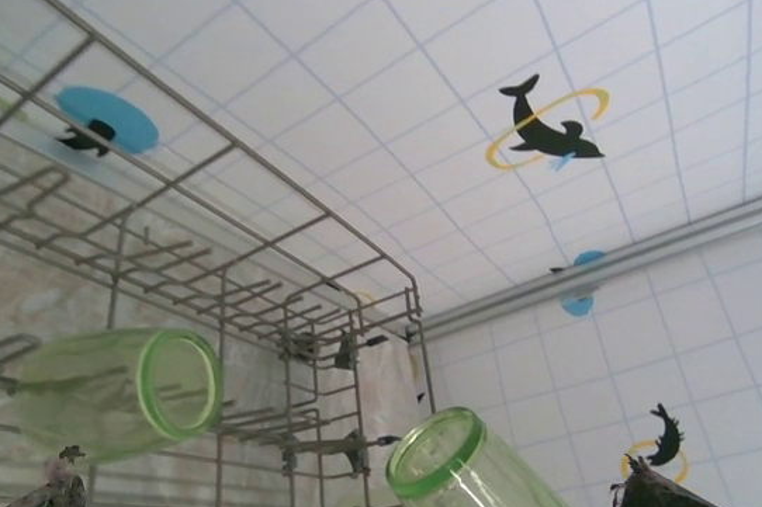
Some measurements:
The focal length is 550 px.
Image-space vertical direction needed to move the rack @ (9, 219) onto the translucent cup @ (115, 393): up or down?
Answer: Down
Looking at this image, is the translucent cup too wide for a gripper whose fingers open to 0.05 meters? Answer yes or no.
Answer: Yes
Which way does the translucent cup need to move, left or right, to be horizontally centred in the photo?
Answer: Right
